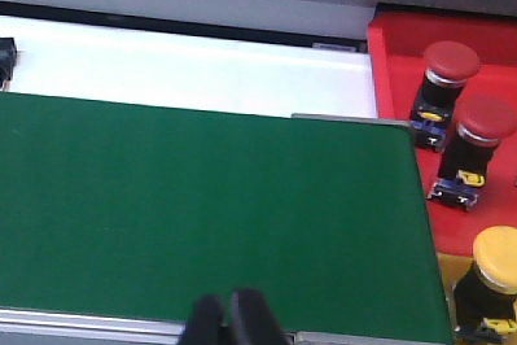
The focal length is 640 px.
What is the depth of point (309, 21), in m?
0.557
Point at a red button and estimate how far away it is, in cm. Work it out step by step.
Position in the image: (454, 60)
Edge pixels: (423, 56), (480, 63)
Apparent size = sqrt((480 - 423)^2 + (63 - 56)^2) = 57 px
Actual size ≈ 3.7 cm
Depth = focal length * actual size / apparent size = 640 * 3.7 / 57 = 41.5 cm
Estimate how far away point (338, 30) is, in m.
0.561
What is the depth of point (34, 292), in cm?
30.6
